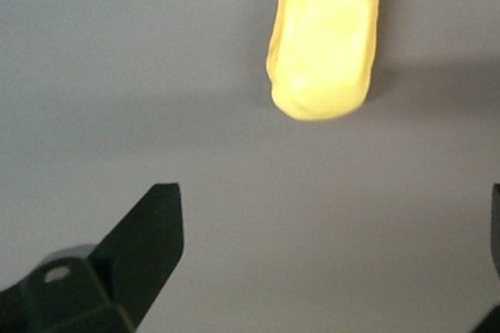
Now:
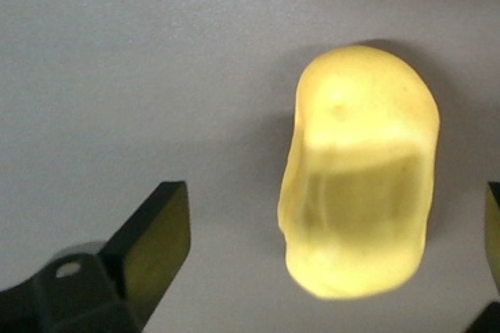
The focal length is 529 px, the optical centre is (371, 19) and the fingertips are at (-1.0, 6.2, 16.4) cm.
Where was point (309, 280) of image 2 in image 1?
[287, 104]
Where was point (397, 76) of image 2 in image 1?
out of view
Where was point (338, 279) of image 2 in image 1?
[308, 101]
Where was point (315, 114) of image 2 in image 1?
out of view
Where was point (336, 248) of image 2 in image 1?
[306, 78]
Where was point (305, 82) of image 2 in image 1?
out of view
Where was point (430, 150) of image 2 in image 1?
[369, 13]
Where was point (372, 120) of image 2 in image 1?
out of view
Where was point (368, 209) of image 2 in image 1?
[327, 49]
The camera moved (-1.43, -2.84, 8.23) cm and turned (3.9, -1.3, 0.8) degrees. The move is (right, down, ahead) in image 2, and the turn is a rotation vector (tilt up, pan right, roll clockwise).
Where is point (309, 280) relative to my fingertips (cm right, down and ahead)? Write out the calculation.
Same point in image 1: (287, 104)
Lens distortion: small
Without the rotation = (287, 104) rotated by (-3.9, 1.3, -0.8) degrees = (300, 142)
Disparity in y = 142 - 280 = -138 px
Pixels from centre = 142 - 19 = 123 px
Depth = (focal length * move down - pixels from centre * move ahead) / disparity = (529 * (-2.84) - 123 * 8.23) / (-138) = (-1502.36 - 1012.29) / (-138) = -2514.65 / (-138) = 18.2 cm
Right of the camera = (x - centre x) * depth / focal length = (309 - 371) * 18.2 / 529 = -2.1 cm
Down from the camera = (y - centre y) * depth / focal length = (280 - 19) * 18.2 / 529 = 9.0 cm
Offset = (right, down, depth) - fingertips = (-2.1, 9.0, 18.2) - (-1.0, 6.2, 16.4) = (-1.1, 2.8, 1.8) cm
Is that point where the fingertips would close? no
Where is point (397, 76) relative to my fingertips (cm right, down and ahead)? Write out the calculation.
Same point in image 1: out of view, so can't triangulate
Depth by eye: about 17.5 cm
Right of the camera = (x - centre x) * depth / focal length = (397 - 371) * 17.5 / 529 = 0.9 cm
Down from the camera = (y - centre y) * depth / focal length = (76 - 19) * 17.5 / 529 = 1.9 cm
Offset = (right, down, depth) - fingertips = (0.9, 1.9, 17.5) - (-1.0, 6.2, 16.4) = (1.9, -4.3, 1.1) cm
Is that point where the fingertips would close? no
